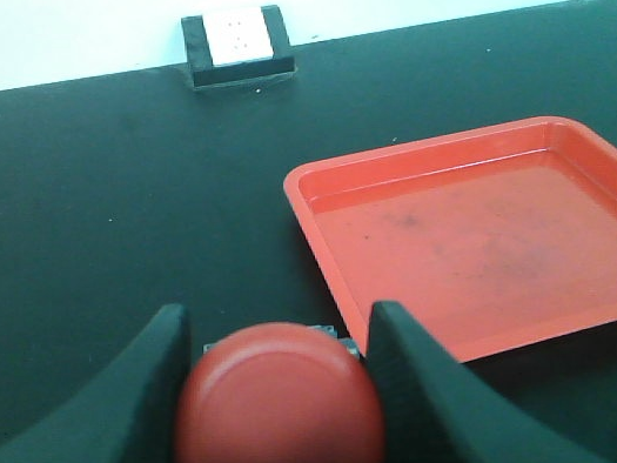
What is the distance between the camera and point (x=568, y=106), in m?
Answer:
Approximately 0.727 m
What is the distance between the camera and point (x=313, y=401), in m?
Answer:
Approximately 0.083 m
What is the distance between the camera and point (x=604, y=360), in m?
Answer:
Approximately 0.446 m
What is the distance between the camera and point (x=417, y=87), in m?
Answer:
Approximately 0.781 m
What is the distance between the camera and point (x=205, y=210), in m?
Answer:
Approximately 0.595 m
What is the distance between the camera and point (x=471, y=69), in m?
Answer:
Approximately 0.814 m
